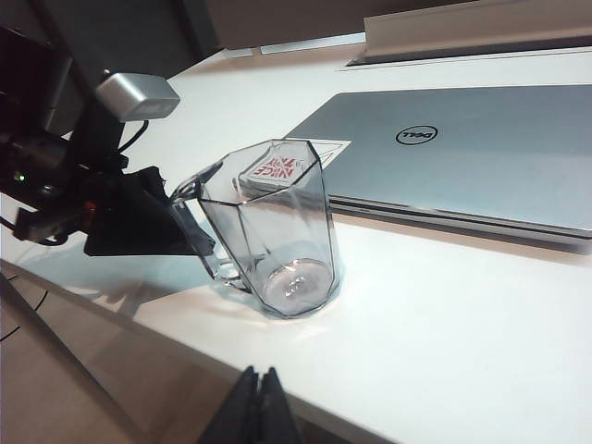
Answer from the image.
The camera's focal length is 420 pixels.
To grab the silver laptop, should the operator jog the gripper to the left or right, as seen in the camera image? Right.
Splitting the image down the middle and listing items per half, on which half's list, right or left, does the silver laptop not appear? Left.
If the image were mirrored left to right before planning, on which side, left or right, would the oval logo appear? Left.
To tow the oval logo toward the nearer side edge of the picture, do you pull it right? Yes.
